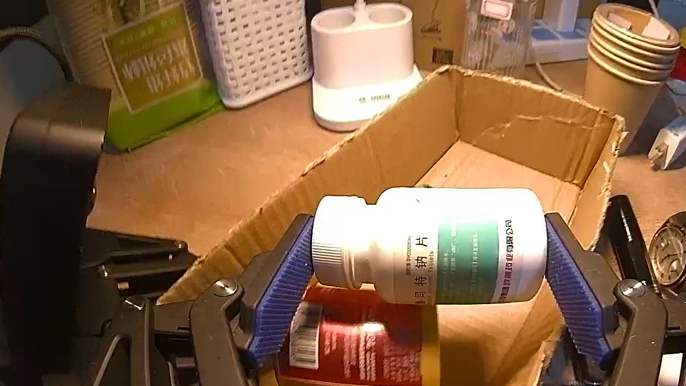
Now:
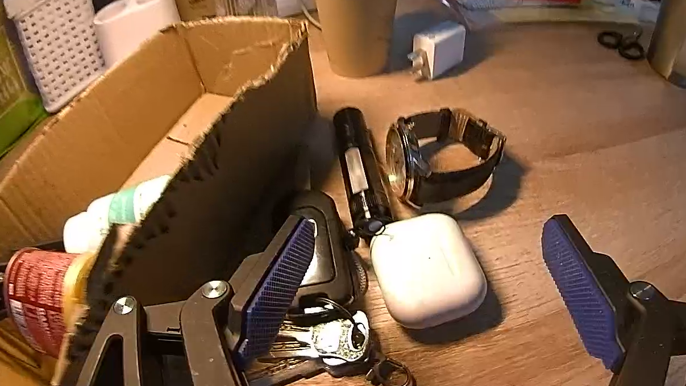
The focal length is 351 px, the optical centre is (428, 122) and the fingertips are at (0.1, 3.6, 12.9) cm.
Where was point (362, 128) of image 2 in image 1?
[631, 215]
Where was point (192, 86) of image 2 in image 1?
[450, 133]
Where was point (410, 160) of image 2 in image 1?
out of view
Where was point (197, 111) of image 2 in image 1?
[458, 163]
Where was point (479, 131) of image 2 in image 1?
out of view
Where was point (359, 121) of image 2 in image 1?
[628, 208]
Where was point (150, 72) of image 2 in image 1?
[421, 115]
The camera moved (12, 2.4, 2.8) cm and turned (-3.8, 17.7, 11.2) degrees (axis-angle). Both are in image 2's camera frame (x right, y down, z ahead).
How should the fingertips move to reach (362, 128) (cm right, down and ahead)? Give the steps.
Match in image 1: (631, 215)
Lens distortion: too large to triangulate
Depth ≈ 21.0 cm
Right of the camera = (x - centre x) * depth / focal length = (362 - 428) * 21.0 / 351 = -3.9 cm
Down from the camera = (y - centre y) * depth / focal length = (128 - 122) * 21.0 / 351 = 0.4 cm
Offset = (right, down, depth) - fingertips = (-3.9, 0.4, 21.0) - (0.1, 3.6, 12.9) = (-4.0, -3.2, 8.1) cm
Would the fingertips close on that exact spot? no
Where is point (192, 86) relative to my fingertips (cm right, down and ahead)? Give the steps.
Match in image 1: (450, 133)
Lens distortion: too large to triangulate
Depth ≈ 23.0 cm
Right of the camera ≈ -18.5 cm
Down from the camera ≈ -2.8 cm
Offset = (right, down, depth) - fingertips = (-18.5, -2.8, 23.0) - (0.1, 3.6, 12.9) = (-18.6, -6.4, 10.1) cm
Would the fingertips close on that exact spot? no
